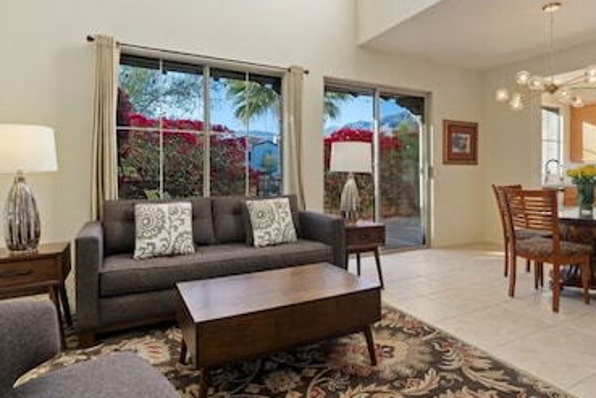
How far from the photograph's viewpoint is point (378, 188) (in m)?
5.09

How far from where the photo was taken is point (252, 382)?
2.11m

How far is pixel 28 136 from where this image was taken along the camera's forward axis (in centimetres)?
248

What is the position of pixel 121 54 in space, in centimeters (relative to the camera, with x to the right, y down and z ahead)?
(-162, -136, 359)

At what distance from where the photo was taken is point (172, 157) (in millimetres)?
3862

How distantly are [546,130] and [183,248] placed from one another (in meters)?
6.09

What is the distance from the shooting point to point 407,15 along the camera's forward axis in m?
3.83

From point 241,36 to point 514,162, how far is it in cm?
416

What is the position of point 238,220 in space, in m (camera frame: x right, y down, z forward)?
(-0.53, 0.18, 3.60)

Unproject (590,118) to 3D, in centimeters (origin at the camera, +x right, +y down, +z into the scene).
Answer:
(494, -137, 636)

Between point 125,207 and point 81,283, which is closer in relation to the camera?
point 81,283

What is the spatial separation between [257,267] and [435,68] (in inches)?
157

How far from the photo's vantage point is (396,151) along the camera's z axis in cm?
525

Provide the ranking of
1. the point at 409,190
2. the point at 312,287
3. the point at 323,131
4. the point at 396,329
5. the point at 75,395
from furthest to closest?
the point at 409,190 > the point at 323,131 > the point at 396,329 > the point at 312,287 > the point at 75,395

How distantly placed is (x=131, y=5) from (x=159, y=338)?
285 cm

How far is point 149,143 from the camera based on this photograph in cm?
376

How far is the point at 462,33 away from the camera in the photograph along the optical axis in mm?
4221

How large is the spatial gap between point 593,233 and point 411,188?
91.9 inches

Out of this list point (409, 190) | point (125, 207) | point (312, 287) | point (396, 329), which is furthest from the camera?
point (409, 190)

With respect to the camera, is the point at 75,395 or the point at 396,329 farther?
the point at 396,329

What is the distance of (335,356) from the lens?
2357 millimetres

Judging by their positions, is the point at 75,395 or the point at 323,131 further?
the point at 323,131

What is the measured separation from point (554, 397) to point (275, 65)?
358cm
